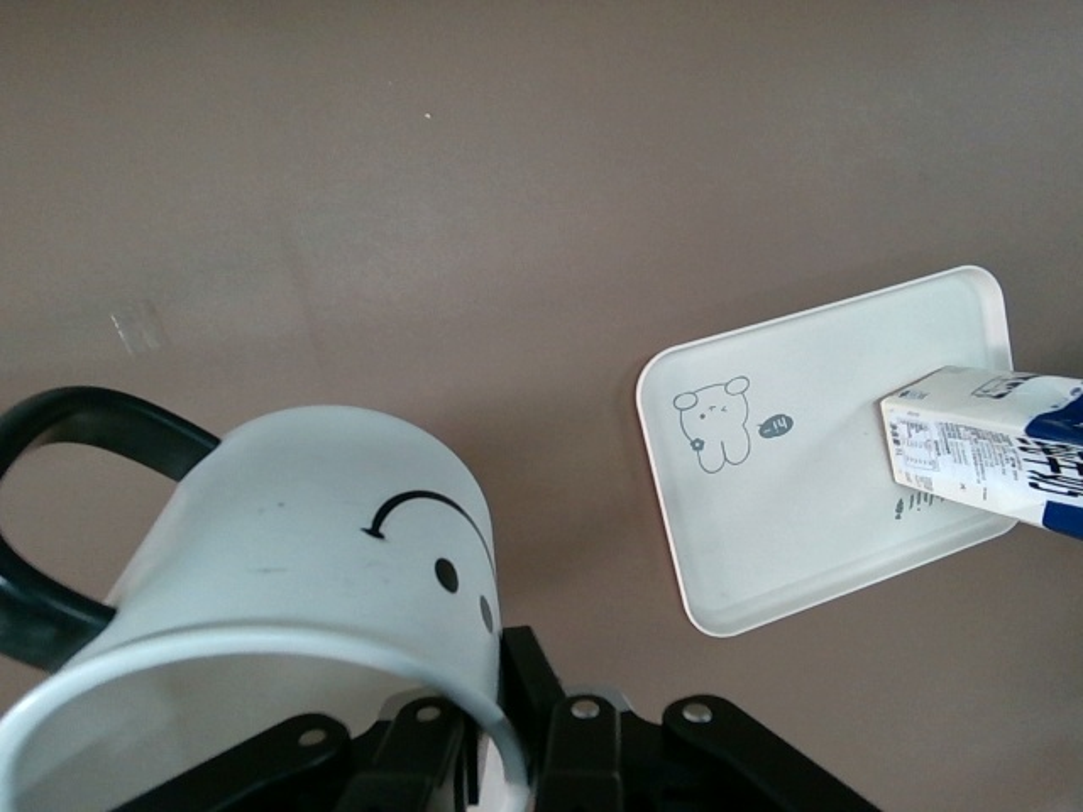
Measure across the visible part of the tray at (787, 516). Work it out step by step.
Physical size ≈ 21.9 cm
Edge pixels: (804, 312), (879, 581)
Apparent size = √((879 − 804)² + (581 − 312)²) = 279 px
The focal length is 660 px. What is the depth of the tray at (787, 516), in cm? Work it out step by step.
Depth = focal length × physical size ÷ apparent size = 660 × 21.9 ÷ 279 = 51.8 cm
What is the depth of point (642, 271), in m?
0.449
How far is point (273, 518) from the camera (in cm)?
12.5
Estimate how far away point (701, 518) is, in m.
0.476
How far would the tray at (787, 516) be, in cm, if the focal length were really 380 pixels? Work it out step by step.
Depth = focal length × physical size ÷ apparent size = 380 × 21.9 ÷ 279 = 29.8 cm
